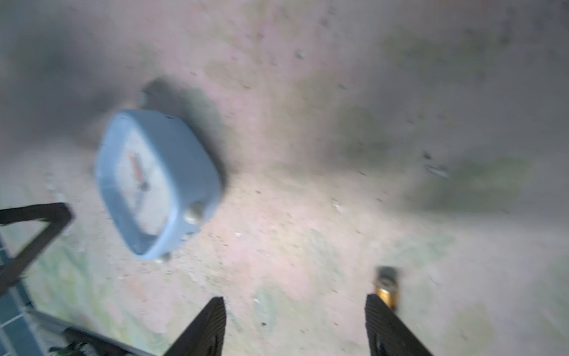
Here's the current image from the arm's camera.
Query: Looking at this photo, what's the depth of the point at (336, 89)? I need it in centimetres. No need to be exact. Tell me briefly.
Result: The point at (336, 89) sits 13 centimeters from the camera.
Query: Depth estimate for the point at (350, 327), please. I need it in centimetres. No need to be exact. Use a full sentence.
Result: The distance from the camera to the point at (350, 327) comes out to 16 centimeters.
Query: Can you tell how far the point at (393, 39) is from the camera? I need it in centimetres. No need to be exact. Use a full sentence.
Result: Looking through the camera, the point at (393, 39) is about 11 centimeters away.
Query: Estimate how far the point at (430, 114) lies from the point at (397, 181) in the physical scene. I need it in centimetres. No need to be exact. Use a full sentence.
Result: The point at (397, 181) and the point at (430, 114) sit about 4 centimeters from each other.
